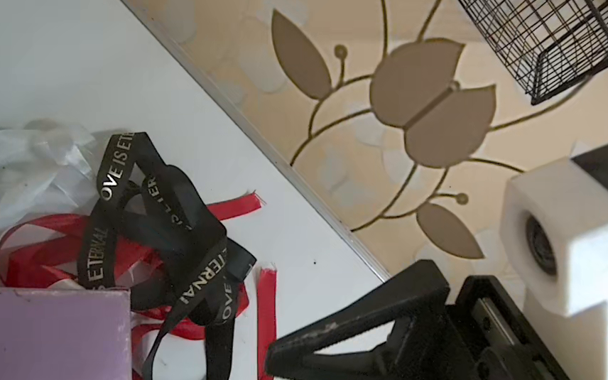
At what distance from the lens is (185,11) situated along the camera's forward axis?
65.5cm

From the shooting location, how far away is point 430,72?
1.797ft

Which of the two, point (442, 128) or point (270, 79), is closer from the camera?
point (442, 128)

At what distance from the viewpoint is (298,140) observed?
675 millimetres

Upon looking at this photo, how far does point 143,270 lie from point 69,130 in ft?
0.412

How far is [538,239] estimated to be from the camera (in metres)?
0.126

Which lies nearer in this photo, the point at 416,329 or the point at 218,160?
the point at 416,329

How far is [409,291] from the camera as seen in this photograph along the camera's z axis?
0.637 feet

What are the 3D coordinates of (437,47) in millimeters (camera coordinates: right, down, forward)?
(153, -149, 530)

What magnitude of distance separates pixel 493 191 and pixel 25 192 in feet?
1.598

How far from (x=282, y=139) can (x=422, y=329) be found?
1.686ft

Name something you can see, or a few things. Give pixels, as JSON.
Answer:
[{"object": "red ribbon", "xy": [263, 334]}]

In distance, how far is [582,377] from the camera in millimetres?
139

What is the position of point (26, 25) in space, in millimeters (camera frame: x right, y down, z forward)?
(-253, -142, 501)

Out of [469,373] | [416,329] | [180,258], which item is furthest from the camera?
[180,258]

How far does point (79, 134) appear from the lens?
1.459 feet

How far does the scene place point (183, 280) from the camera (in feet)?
1.397

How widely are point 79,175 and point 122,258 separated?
0.075m
